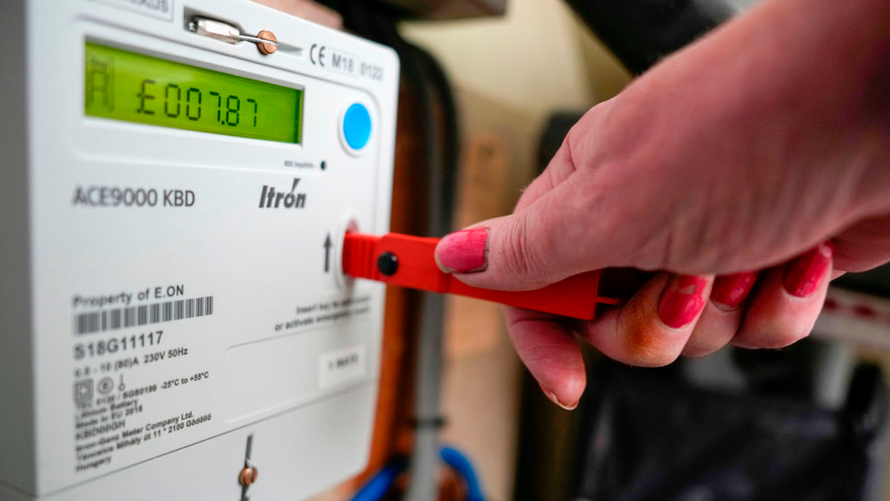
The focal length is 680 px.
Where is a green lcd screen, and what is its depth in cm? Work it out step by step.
Position in the image: (188, 97)
Opposite edges: (86, 77), (301, 119)
Apparent size = √((301 − 86)² + (119 − 77)²) = 219 px
True size ≈ 6.1 cm
Distance = focal length × true size / apparent size = 680 × 6.1 / 219 = 18.9 cm
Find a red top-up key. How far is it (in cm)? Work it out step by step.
Position in the image: (428, 276)
Opposite edges: (343, 251), (616, 303)
Apparent size = √((616 − 343)² + (303 − 251)²) = 278 px
True size ≈ 9.1 cm
Distance = focal length × true size / apparent size = 680 × 9.1 / 278 = 22.3 cm
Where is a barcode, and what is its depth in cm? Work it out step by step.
Position in the image: (143, 314)
Opposite edges: (74, 325), (212, 305)
Apparent size = √((212 − 74)² + (325 − 305)²) = 139 px
True size ≈ 3.8 cm
Distance = focal length × true size / apparent size = 680 × 3.8 / 139 = 18.6 cm
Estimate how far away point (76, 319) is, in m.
0.172
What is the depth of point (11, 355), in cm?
17.2
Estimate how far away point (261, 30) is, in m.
0.201
